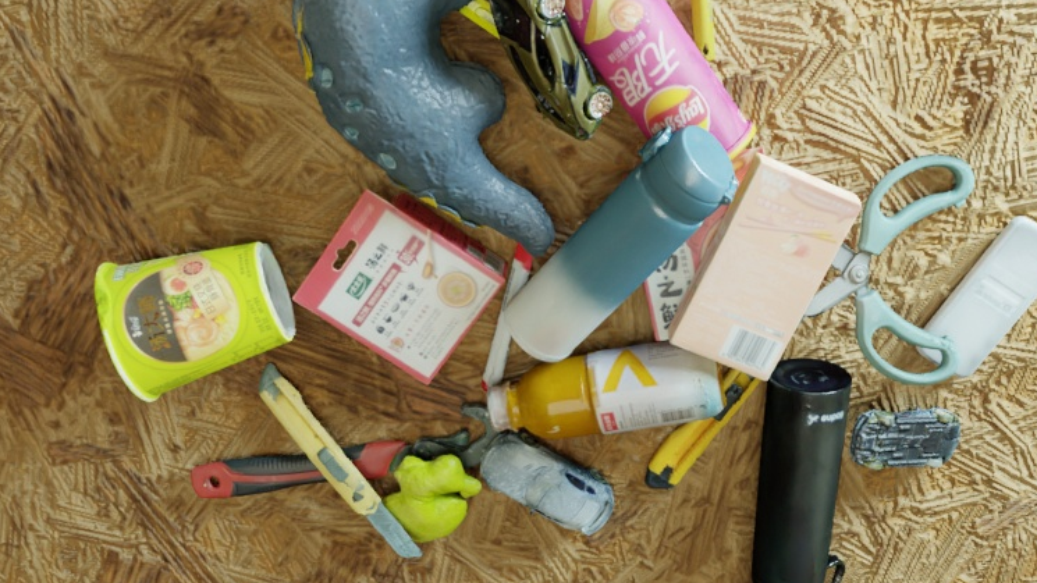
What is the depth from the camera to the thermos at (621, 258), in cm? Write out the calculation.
Edge pixels: (514, 340), (719, 141)
True size across the line of sight ≈ 20.9 cm
Apparent size = √((719 − 514)² + (340 − 141)²) = 286 px
Focal length ≈ 1280 px
Distance from the camera = focal length × true size ÷ apparent size = 1280 × 20.9 ÷ 286 = 93.5 cm
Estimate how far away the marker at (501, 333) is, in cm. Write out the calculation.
Edge pixels: (524, 250), (488, 388)
True size across the line of sight ≈ 11.5 cm
Apparent size = √((524 − 488)² + (388 − 250)²) = 143 px
Distance from the camera = focal length × true size ÷ apparent size = 1280 × 11.5 ÷ 143 = 102.9 cm
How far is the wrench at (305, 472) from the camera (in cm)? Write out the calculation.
Edge pixels: (201, 497), (492, 429)
True size across the line of sight ≈ 25.4 cm
Apparent size = √((492 − 201)² + (497 − 429)²) = 299 px
Distance from the camera = focal length × true size ÷ apparent size = 1280 × 25.4 ÷ 299 = 108.7 cm
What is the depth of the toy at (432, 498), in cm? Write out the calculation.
Edge pixels: (402, 459), (459, 525)
True size across the line of sight ≈ 7.4 cm
Apparent size = √((459 − 402)² + (525 − 459)²) = 87 px
Distance from the camera = focal length × true size ÷ apparent size = 1280 × 7.4 ÷ 87 = 108.9 cm
